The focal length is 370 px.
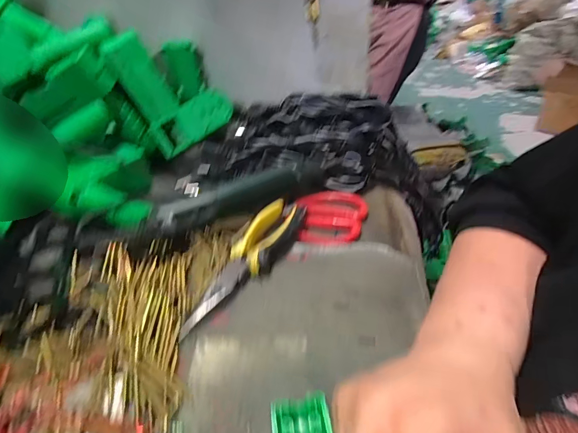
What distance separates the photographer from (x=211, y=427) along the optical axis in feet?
0.79

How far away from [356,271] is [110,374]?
0.712 ft

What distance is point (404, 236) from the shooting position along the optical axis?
41.0 cm

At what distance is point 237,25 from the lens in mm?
592

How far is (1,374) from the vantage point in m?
0.27

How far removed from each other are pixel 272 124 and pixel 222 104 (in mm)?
90

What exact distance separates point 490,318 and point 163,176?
462mm

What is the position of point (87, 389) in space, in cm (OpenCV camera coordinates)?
(-14.2, 12.3, 26.7)

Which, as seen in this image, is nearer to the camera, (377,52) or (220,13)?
(220,13)

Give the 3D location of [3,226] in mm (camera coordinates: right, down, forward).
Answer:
(-333, 12, 445)

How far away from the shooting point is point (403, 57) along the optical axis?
1336mm

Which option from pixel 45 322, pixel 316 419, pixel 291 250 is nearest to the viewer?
pixel 316 419

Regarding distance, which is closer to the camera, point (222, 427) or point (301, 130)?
point (222, 427)

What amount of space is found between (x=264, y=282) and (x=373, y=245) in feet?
0.38

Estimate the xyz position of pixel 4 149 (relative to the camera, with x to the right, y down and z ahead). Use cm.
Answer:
(-32.3, -7.6, 43.3)

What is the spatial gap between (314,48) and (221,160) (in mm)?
243

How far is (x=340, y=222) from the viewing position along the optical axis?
41.7cm

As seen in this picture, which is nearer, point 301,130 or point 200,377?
point 200,377

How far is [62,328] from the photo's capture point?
1.002 ft

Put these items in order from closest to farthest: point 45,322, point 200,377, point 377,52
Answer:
1. point 200,377
2. point 45,322
3. point 377,52

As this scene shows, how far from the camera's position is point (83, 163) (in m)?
0.47

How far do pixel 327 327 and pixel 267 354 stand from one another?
55 millimetres

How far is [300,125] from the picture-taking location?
585mm
